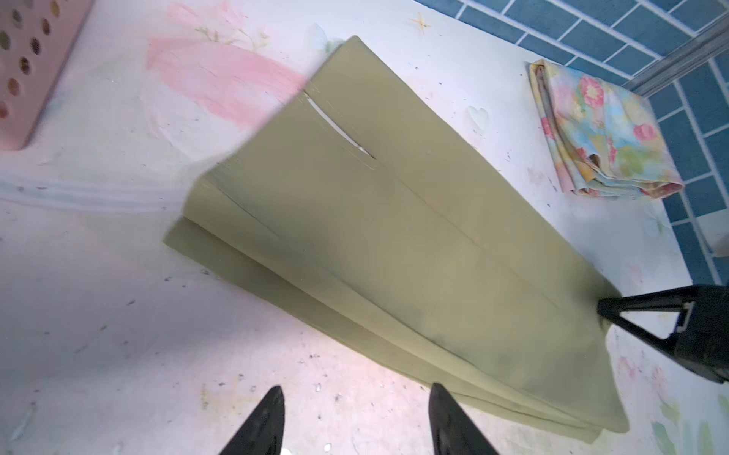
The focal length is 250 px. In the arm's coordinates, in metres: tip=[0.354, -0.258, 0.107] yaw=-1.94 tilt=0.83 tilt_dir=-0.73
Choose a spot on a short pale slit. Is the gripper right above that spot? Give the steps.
Short pale slit: at (339, 130)
Spot straight below the gripper: (303, 364)
Gap right in the image ≈ 0.019 m
Gap up in the image ≈ 0.181 m
Image right, in the arm's axes = (cos(yaw), sin(yaw)) = (cos(-1.94), sin(-1.94)) = (-0.361, -0.933)
Image up, in the arm's axes = (-sin(yaw), cos(yaw)) = (0.933, -0.361)
Move = gap right × image right + gap up × image up = 0.019 × (-0.361, -0.933) + 0.181 × (0.933, -0.361) = (0.162, -0.083) m
Target = tip + move = (0.354, -0.258) + (0.162, -0.083) = (0.516, -0.341) m
Distance to move = √(0.162² + (-0.083)²) = 0.182 m
Lined up (within 0.02 m)? 0.182 ≥ 0.02, so no
